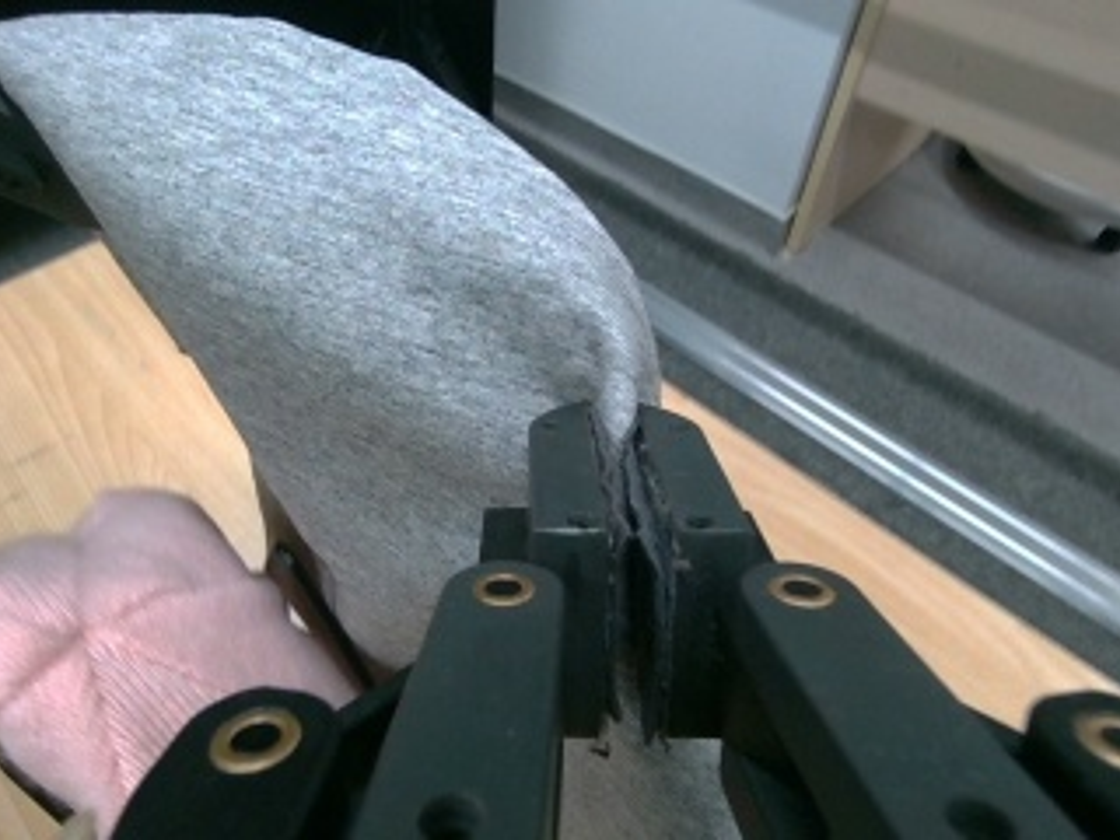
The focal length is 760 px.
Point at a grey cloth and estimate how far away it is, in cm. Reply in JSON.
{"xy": [379, 271], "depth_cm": 11.1}
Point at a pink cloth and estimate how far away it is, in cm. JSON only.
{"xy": [117, 621], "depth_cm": 14.5}
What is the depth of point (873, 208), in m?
1.55
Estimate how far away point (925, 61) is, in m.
1.12
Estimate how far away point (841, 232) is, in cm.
149.6
